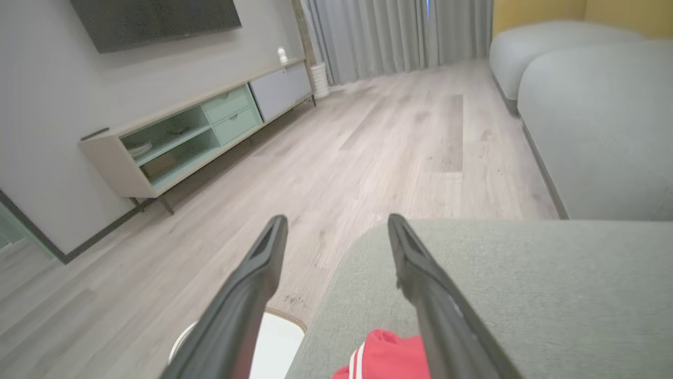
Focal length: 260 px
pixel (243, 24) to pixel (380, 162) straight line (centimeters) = 197.8
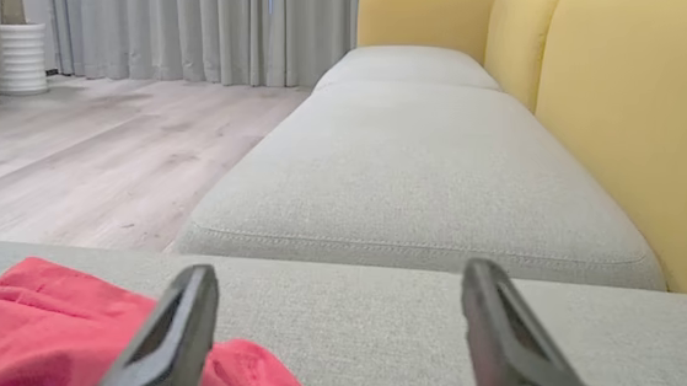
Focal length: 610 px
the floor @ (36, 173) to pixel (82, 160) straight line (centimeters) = 18.8
